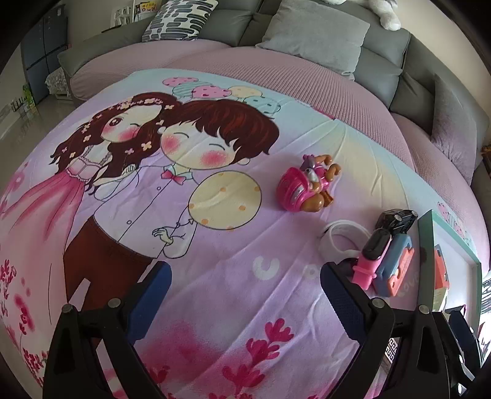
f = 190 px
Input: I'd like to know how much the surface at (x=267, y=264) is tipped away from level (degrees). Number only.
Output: 0
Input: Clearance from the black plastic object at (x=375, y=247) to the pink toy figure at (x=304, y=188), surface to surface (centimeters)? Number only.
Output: 4.7
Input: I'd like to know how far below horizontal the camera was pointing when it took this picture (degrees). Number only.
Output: 56
